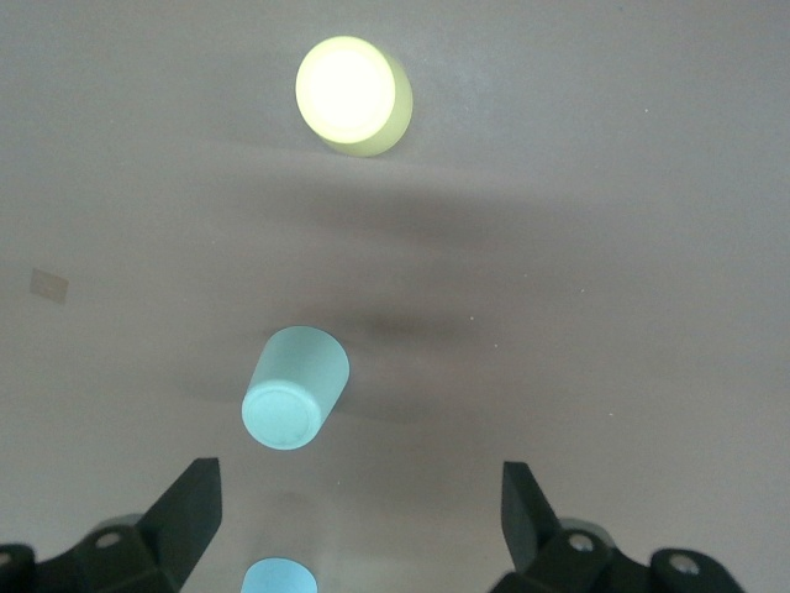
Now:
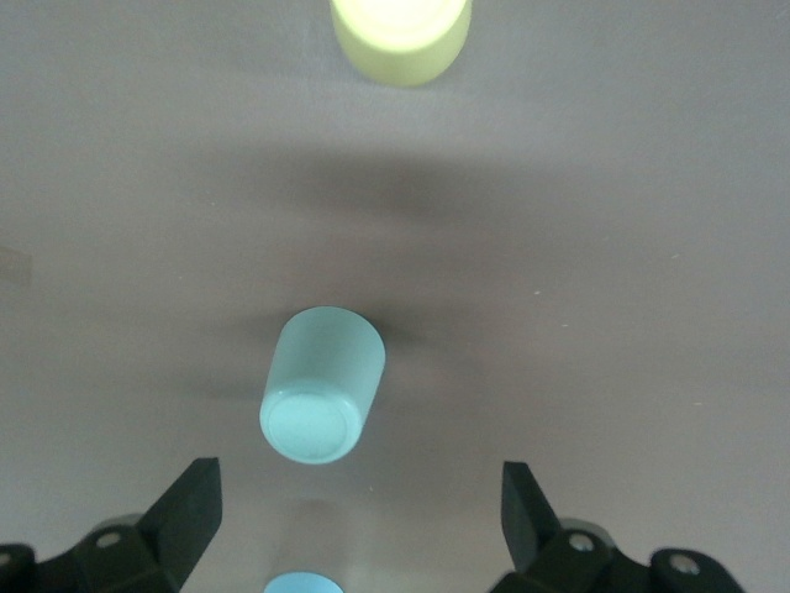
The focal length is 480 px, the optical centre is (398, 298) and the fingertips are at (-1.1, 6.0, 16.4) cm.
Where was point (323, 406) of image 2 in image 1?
[291, 403]
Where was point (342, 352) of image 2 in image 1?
[310, 362]
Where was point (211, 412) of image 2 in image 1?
[203, 410]
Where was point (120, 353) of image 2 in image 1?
[131, 361]
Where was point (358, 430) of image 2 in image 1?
[319, 425]
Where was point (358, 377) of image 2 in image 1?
[322, 382]
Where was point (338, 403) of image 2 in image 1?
[304, 401]
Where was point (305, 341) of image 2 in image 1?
[281, 352]
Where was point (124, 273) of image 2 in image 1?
[140, 295]
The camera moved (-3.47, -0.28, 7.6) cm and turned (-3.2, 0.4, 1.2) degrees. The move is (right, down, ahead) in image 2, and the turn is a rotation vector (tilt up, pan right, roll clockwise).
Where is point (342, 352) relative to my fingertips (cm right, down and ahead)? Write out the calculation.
Match in image 1: (310, 362)
Lens distortion: small
Without the rotation = (310, 362) rotated by (3.2, -0.4, -1.2) degrees = (308, 337)
Disparity in x = 308 − 342 = -34 px
Pixels from centre = 308 − 398 = -90 px
Depth = (focal length × move right − pixels from centre × move ahead) / disparity = (480 × (-3.47) − (-90) × 7.6) / (-34) = (-1665.6 − (-684)) / (-34) = -981.6 / (-34) = 28.9 cm
Right of the camera = (x − centre x) × depth / focal length = (342 − 398) × 28.9 / 480 = -3.4 cm
Down from the camera = (y − centre y) × depth / focal length = (352 − 298) × 28.9 / 480 = 3.3 cm
Offset = (right, down, depth) − fingertips = (-3.4, 3.3, 28.9) − (-1.1, 6.0, 16.4) = (-2.3, -2.7, 12.5) cm
Between the fingers? no
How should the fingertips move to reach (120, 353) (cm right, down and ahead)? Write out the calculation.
Match in image 1: (131, 361)
Lens distortion: small
Without the rotation = (131, 361) rotated by (3.2, -0.4, -1.2) degrees = (129, 340)
Disparity in y = 340 − 353 = -13 px
Pixels from centre = 340 − 298 = 42 px
Depth = (focal length × move down − pixels from centre × move ahead) / disparity = (480 × (-0.28) − 42 × 7.6) / (-13) = (-134.4 − 319.2) / (-13) = -453.6 / (-13) = 34.9 cm
Right of the camera ≈ -20.5 cm
Down from the camera ≈ 4.1 cm
Offset = (right, down, depth) − fingertips = (-20.5, 4.1, 34.9) − (-1.1, 6.0, 16.4) = (-19.4, -1.9, 18.5) cm
Between the fingers? no
